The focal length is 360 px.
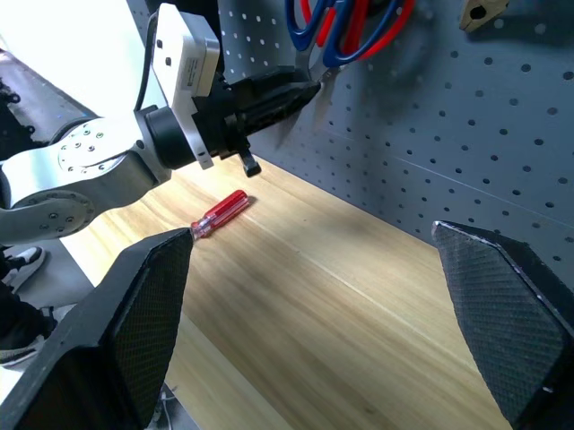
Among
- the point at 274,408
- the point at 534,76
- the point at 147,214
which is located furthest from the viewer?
the point at 147,214

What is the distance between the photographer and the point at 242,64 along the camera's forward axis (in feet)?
1.60

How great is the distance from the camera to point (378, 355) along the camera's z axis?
0.33 m

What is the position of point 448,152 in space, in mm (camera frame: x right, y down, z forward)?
(161, -58, 337)

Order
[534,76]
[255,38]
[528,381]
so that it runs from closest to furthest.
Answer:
[528,381]
[534,76]
[255,38]

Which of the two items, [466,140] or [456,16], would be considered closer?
[456,16]

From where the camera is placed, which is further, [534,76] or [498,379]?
[534,76]

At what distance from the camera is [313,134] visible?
1.558 feet

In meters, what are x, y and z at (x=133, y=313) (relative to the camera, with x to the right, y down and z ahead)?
(-0.027, 0.018, 0.065)

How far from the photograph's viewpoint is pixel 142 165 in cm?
27.3

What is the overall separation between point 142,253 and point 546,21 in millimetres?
275

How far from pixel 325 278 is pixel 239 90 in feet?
0.73

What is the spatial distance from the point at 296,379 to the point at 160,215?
0.31 meters

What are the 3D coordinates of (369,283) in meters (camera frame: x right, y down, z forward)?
(0.097, 0.076, 0.385)

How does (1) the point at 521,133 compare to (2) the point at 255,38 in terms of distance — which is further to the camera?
(2) the point at 255,38

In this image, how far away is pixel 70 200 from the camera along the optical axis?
0.25 meters

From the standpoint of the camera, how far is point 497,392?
0.07 meters

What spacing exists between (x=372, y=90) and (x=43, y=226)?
0.31 meters

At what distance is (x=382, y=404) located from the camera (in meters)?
0.30

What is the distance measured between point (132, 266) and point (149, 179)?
229 mm

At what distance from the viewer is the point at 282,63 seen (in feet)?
1.40

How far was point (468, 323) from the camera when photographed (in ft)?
0.28
